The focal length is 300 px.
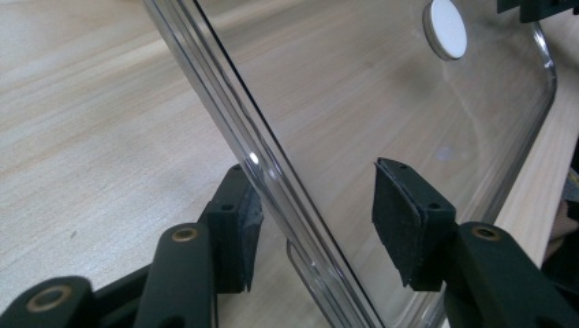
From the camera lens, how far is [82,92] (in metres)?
0.119

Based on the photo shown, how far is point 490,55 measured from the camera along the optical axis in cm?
25.7

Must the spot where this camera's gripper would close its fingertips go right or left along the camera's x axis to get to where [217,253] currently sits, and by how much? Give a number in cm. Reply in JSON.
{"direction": "left", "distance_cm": 2.8}

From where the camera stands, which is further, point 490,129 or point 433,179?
point 490,129

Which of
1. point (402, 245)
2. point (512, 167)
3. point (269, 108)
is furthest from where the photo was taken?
point (512, 167)

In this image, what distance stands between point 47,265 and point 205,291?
0.240 ft

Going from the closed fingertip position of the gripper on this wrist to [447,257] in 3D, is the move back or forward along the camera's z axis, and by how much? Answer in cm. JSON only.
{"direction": "back", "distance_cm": 4.2}

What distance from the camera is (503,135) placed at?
21.5 centimetres

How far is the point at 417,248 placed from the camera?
0.069m

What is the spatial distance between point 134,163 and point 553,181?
0.267 metres

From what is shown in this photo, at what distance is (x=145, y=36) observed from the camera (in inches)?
5.49

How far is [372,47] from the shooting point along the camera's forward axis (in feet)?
0.657

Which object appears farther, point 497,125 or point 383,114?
point 497,125

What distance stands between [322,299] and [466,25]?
10.95 inches

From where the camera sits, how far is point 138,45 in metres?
0.137

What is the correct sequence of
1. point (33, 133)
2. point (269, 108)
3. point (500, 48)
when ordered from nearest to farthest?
point (33, 133) → point (269, 108) → point (500, 48)

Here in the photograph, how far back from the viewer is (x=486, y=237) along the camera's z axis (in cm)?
6.5

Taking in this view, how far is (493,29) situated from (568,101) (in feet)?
0.314

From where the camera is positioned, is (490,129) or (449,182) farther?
(490,129)

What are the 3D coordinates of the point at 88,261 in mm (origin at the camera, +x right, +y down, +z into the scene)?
(-65, 32, 96)

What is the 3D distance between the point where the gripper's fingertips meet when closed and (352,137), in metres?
0.055

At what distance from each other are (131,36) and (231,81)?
0.165 feet

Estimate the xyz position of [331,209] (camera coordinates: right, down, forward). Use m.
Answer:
(0.018, 0.019, 0.124)

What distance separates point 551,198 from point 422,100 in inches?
4.37

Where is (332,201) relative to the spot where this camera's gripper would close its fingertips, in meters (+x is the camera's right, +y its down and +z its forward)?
(0.008, 0.010, 0.014)

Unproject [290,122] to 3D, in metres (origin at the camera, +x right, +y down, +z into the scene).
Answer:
(0.001, -0.020, 0.141)

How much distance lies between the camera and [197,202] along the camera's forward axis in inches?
4.57
